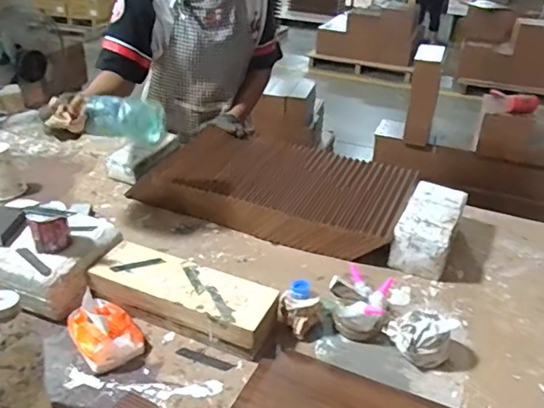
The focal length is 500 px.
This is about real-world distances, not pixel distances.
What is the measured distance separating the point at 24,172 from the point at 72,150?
0.731 feet

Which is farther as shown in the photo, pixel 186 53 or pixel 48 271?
pixel 186 53

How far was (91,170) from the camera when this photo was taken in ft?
4.366

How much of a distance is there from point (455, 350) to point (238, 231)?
51.9 centimetres

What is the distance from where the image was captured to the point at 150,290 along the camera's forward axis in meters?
0.877

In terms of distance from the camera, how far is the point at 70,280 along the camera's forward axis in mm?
880

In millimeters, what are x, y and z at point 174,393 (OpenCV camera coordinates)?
(-152, 295, 781)

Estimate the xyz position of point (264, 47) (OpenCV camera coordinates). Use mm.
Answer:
(-23, -471, 1507)

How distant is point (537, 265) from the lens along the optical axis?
1070mm

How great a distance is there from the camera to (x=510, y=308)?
96.6cm

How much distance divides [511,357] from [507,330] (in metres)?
0.071

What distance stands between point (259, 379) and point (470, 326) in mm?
408

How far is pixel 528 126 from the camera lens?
2.305 m

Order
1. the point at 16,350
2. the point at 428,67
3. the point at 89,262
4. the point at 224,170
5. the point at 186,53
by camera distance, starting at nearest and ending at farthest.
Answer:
the point at 16,350, the point at 89,262, the point at 224,170, the point at 186,53, the point at 428,67

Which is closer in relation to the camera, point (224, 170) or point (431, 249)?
point (431, 249)

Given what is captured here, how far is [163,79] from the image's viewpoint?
4.708 ft

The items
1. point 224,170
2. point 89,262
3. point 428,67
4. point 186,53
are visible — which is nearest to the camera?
point 89,262

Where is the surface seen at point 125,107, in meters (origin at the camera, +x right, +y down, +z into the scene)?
(-0.291, -0.192, 0.995)

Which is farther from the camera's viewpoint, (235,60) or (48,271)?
(235,60)

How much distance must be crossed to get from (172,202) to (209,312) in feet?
1.405

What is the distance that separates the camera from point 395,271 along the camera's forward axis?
1.022m

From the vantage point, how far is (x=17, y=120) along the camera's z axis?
5.293ft

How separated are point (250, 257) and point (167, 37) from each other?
26.21 inches
